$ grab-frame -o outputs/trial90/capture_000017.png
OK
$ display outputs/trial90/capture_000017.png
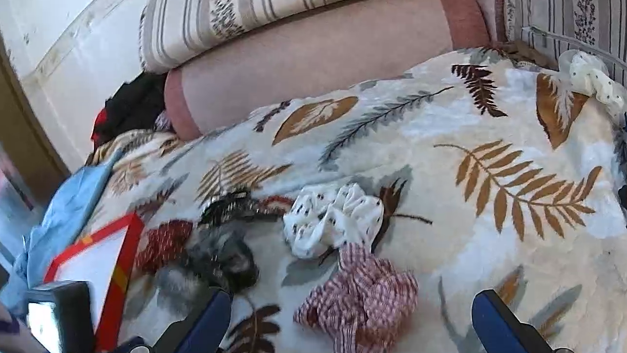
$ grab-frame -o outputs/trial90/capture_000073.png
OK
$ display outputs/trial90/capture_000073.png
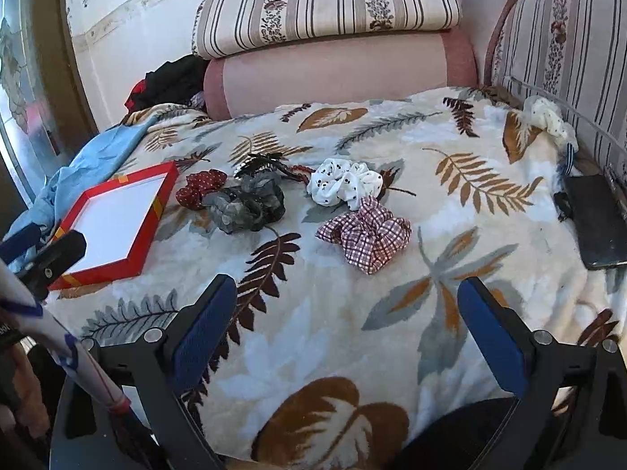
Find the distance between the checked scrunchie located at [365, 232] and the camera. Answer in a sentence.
The camera sees the checked scrunchie located at [365, 232] at a depth of 0.255 m.
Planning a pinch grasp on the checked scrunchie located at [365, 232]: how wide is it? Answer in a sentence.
A grasp on the checked scrunchie located at [365, 232] requires a jaw opening of about 0.063 m.
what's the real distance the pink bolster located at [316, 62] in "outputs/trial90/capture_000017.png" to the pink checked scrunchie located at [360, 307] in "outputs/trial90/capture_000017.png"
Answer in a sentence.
As the crow flies, the pink bolster located at [316, 62] in "outputs/trial90/capture_000017.png" to the pink checked scrunchie located at [360, 307] in "outputs/trial90/capture_000017.png" is 0.540 m.
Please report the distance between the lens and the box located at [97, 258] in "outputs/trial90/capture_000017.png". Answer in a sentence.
The box located at [97, 258] in "outputs/trial90/capture_000017.png" lies at roughly 0.354 m from the camera.
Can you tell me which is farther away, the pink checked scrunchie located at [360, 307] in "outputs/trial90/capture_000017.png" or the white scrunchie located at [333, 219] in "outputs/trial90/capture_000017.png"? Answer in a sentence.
Ranking the pink checked scrunchie located at [360, 307] in "outputs/trial90/capture_000017.png" and the white scrunchie located at [333, 219] in "outputs/trial90/capture_000017.png" by depth, the farther comes out as the white scrunchie.
